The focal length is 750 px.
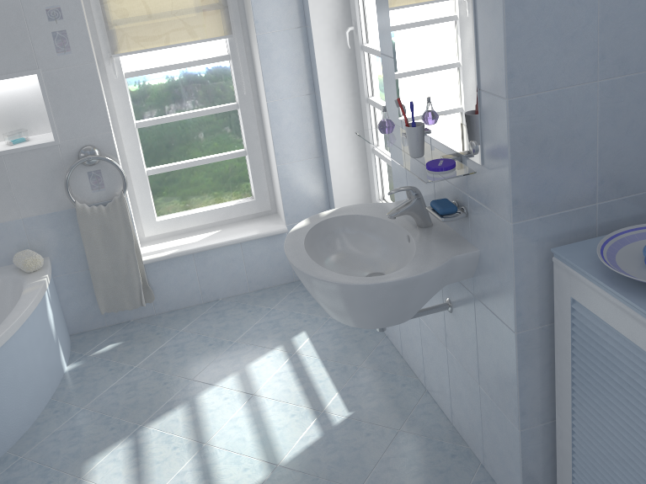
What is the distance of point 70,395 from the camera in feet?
10.9

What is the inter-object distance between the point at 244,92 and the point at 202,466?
6.22ft

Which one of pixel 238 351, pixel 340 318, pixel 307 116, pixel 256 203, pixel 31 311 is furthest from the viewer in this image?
pixel 256 203

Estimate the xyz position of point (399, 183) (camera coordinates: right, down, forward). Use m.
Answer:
(0.28, -0.22, 2.77)

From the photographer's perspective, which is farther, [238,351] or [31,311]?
[238,351]

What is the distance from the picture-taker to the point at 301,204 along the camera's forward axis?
3.93 meters

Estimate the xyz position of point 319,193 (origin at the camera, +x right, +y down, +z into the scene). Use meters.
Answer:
(-0.02, -0.26, 3.93)

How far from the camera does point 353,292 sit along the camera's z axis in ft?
6.98

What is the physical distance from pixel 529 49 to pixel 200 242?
241 centimetres

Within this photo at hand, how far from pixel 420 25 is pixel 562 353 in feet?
3.40

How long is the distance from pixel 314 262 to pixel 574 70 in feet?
3.03

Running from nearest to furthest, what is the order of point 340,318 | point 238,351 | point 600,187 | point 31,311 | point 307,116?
point 600,187 → point 340,318 → point 31,311 → point 238,351 → point 307,116

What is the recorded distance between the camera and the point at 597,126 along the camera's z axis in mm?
1932

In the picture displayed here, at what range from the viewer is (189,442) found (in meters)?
2.92

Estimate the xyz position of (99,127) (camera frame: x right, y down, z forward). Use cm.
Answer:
(-106, -54, 351)

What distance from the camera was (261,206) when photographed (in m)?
4.07

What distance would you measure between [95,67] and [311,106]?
3.46 ft

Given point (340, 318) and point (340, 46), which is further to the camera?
point (340, 46)

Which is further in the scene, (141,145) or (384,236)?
(141,145)

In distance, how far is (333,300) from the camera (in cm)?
221

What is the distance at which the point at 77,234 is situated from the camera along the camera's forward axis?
3661mm

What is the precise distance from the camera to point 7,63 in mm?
3298

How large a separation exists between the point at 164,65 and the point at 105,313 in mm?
1304
